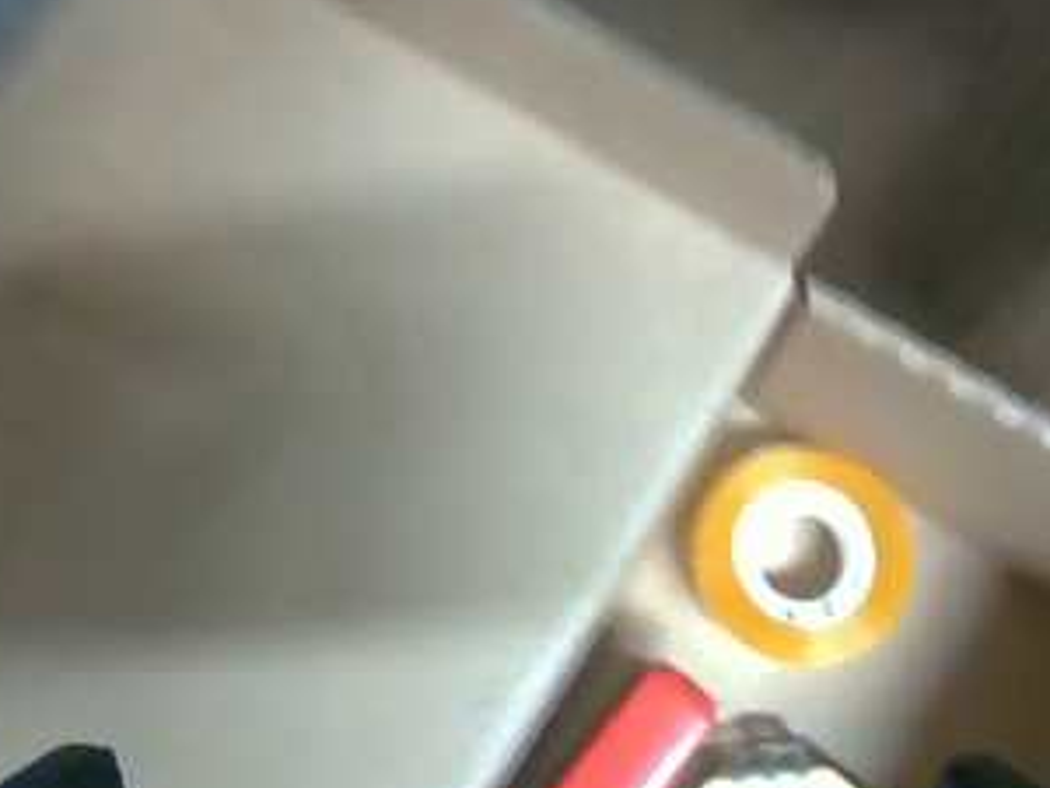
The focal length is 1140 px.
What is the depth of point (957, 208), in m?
0.33
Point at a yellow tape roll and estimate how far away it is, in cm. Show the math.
Pixel: (792, 492)
Endpoints: (725, 475), (883, 633)
Span in pixels = sqrt((883 - 725)**2 + (633 - 475)**2) = 223 px
True span ~ 5.9 cm
Distance from the camera = focal length * true span / span in pixels = 1140 * 5.9 / 223 = 30.2 cm
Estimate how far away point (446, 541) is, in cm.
21.6
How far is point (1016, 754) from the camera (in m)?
0.30
